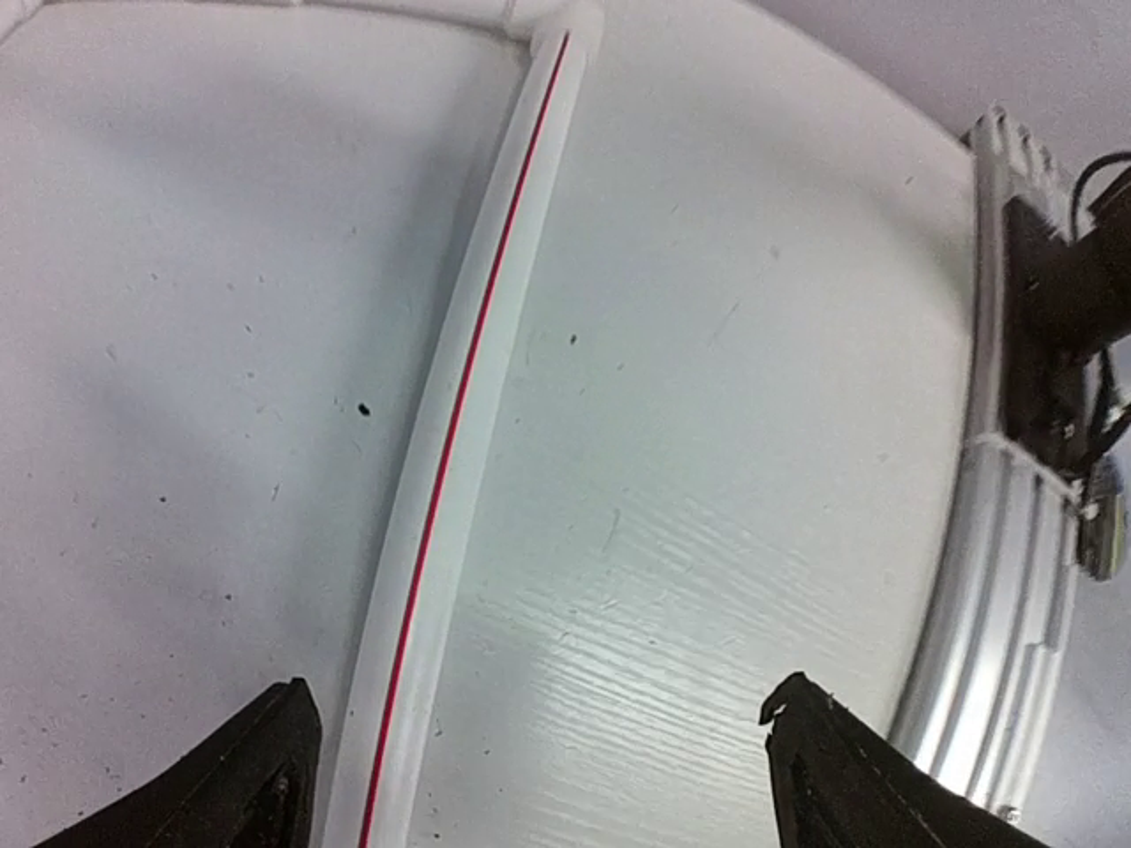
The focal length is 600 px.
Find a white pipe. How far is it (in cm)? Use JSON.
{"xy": [437, 490], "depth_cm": 19.7}
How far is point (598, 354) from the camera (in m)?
0.230
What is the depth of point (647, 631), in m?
0.198
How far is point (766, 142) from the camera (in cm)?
29.8
